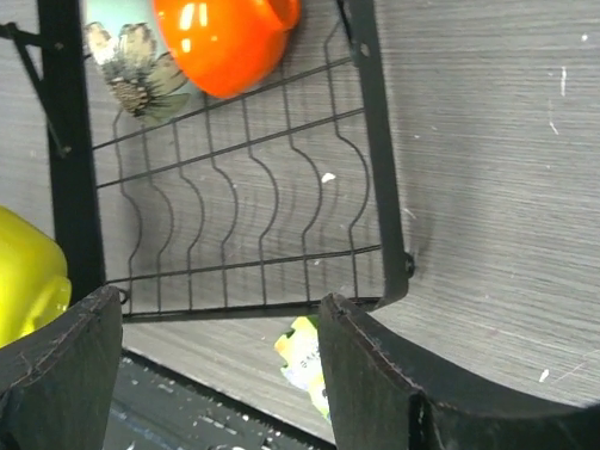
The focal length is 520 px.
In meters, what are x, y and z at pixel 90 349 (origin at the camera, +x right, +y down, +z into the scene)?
(-0.046, 0.027, 0.107)

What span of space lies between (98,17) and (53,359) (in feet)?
0.969

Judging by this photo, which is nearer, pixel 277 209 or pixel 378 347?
pixel 378 347

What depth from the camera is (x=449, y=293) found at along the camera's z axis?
34.5cm

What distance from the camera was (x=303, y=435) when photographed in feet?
1.301

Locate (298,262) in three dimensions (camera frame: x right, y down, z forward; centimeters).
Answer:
(-0.2, 2.8, 39.0)

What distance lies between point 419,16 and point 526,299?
19.1cm

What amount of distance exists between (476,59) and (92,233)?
13.26 inches

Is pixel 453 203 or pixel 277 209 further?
pixel 277 209

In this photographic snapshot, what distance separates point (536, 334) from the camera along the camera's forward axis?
0.323 metres

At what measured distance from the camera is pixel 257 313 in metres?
0.380

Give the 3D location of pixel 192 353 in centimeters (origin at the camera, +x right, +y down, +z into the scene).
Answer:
(-9.5, 11.3, 44.2)

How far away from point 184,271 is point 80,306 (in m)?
0.321

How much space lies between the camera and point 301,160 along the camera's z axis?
391 millimetres

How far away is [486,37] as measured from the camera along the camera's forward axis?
13.16 inches

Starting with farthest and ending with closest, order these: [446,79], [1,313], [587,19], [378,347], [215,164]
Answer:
[215,164] → [446,79] → [587,19] → [1,313] → [378,347]

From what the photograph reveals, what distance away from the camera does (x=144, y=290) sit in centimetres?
46.6

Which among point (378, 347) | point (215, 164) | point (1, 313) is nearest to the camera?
point (378, 347)

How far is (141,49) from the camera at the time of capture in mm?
327

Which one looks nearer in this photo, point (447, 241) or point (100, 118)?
point (447, 241)

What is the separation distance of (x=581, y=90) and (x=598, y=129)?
0.95 inches

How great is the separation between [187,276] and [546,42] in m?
0.307

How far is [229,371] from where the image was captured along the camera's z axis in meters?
0.424
